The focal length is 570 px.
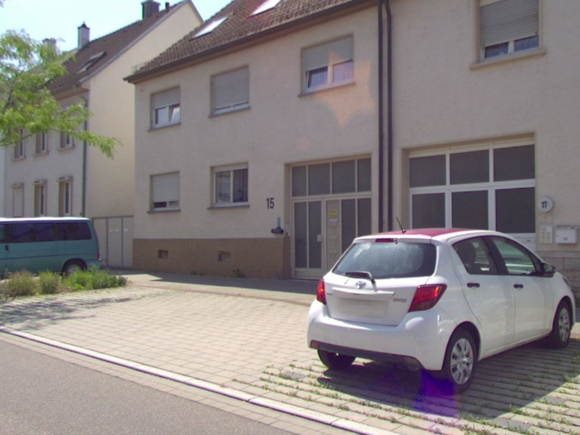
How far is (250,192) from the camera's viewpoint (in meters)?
16.9

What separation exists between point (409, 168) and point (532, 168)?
2946 mm

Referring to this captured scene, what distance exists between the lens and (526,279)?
6154 mm

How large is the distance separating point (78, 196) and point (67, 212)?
1.64 m

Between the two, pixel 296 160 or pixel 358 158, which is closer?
pixel 358 158

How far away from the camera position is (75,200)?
80.4ft

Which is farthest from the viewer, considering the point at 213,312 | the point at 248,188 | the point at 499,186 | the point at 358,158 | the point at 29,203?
the point at 29,203

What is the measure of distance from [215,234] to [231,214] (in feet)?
3.07

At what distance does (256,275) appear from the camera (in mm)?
16464

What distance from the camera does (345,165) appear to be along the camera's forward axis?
48.5 ft

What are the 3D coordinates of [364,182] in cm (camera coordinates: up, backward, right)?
(88, -1439, 190)

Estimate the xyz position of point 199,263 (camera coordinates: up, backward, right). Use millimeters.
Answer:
(-1433, -18458, -2873)

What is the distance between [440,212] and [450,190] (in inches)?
25.6

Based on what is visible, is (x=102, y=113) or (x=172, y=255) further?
(x=102, y=113)

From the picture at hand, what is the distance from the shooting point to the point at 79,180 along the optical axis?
79.8ft

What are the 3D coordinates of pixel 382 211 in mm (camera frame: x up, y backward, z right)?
(130, -13514, 2215)

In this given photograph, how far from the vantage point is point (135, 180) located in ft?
69.6

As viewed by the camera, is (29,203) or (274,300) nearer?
(274,300)

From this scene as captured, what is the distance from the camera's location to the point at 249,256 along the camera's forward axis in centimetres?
1674

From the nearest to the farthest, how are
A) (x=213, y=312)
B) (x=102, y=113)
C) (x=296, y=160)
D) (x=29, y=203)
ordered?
(x=213, y=312), (x=296, y=160), (x=102, y=113), (x=29, y=203)

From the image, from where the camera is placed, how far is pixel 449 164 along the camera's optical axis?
12.8 metres

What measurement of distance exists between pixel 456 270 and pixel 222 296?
8.68 m

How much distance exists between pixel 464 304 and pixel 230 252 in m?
12.6
